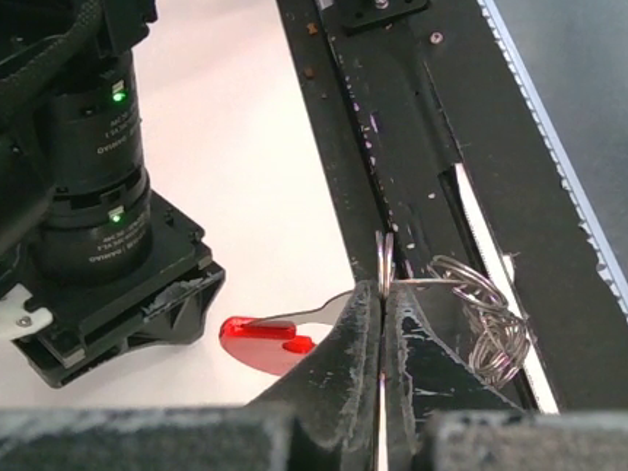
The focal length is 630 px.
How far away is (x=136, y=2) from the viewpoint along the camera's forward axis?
222mm

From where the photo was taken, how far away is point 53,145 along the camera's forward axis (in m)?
0.242

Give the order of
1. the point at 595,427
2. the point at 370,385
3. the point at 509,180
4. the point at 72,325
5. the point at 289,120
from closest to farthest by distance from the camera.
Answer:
the point at 595,427
the point at 370,385
the point at 72,325
the point at 509,180
the point at 289,120

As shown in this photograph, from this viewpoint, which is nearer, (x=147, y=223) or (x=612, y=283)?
(x=147, y=223)

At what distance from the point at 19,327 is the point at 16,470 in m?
0.268

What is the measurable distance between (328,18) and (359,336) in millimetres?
432

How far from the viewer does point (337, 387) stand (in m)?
0.087

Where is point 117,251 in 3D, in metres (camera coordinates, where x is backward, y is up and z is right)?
(-0.292, -0.007, -0.086)

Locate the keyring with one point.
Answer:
[500,347]

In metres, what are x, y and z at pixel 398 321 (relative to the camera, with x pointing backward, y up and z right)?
(-0.117, -0.016, 0.016)

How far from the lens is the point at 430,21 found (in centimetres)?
47.4

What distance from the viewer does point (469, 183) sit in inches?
16.46

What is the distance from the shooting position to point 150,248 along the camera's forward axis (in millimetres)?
318

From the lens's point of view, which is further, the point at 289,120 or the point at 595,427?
the point at 289,120

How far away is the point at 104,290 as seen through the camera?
29.9cm

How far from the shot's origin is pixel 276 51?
19.65 inches

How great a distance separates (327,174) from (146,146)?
142 mm

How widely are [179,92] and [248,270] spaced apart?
0.163 m
